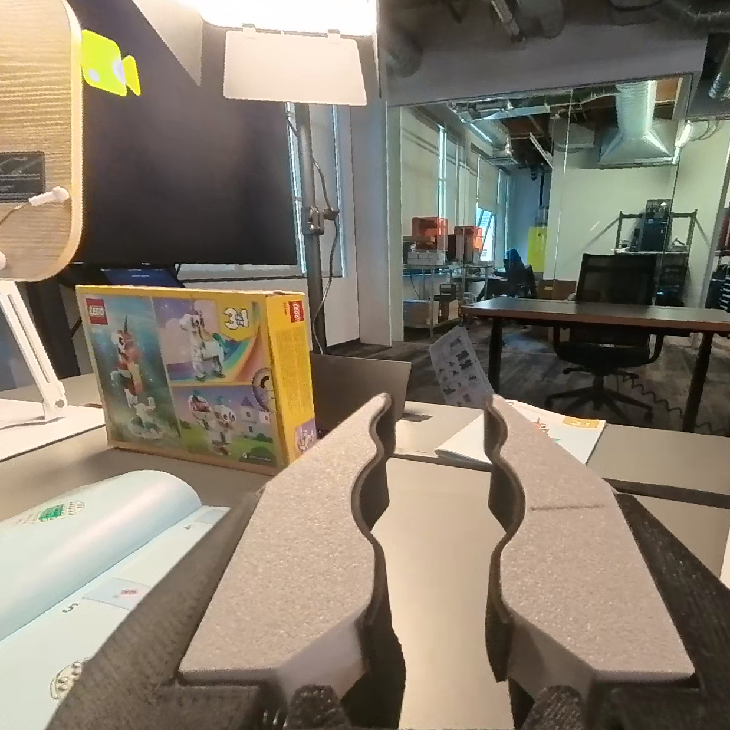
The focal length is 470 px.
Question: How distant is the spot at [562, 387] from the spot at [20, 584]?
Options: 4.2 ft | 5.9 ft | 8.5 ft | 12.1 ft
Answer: 12.1 ft

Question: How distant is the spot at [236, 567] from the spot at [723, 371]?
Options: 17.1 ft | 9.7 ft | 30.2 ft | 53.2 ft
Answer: 17.1 ft

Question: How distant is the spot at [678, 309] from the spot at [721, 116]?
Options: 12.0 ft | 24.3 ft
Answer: 12.0 ft

